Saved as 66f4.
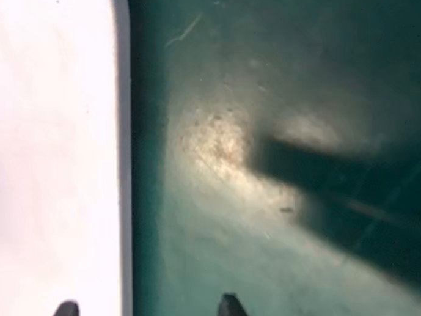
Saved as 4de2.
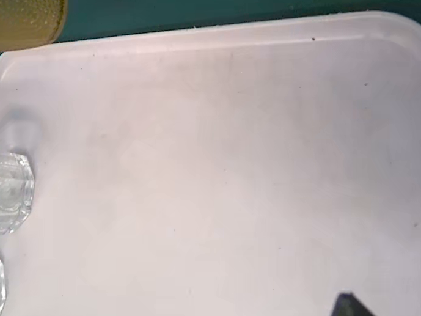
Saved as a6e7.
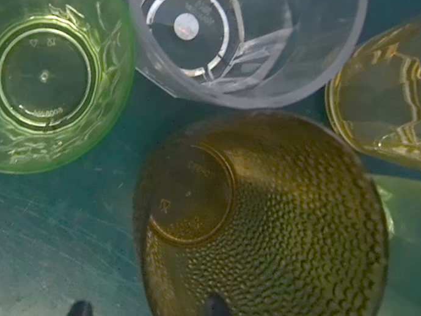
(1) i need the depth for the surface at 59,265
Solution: 20.4 centimeters
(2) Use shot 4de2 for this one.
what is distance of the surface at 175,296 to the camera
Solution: 26.2 centimeters
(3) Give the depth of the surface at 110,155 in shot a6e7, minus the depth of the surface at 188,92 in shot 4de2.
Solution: -6.0 centimeters
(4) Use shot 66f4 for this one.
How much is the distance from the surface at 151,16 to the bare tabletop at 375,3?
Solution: 5.6 centimeters
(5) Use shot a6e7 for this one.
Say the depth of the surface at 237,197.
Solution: 20.8 centimeters
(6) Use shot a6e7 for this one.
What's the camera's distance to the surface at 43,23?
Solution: 18.6 centimeters
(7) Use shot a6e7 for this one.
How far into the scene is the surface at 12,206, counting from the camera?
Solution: 19.5 centimeters
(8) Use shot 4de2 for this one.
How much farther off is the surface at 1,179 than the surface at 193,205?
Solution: 5.5 centimeters
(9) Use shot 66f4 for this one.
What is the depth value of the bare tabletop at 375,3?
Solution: 8.8 centimeters
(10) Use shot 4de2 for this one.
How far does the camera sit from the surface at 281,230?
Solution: 23.2 centimeters
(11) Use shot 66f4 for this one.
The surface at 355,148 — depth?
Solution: 10.2 centimeters
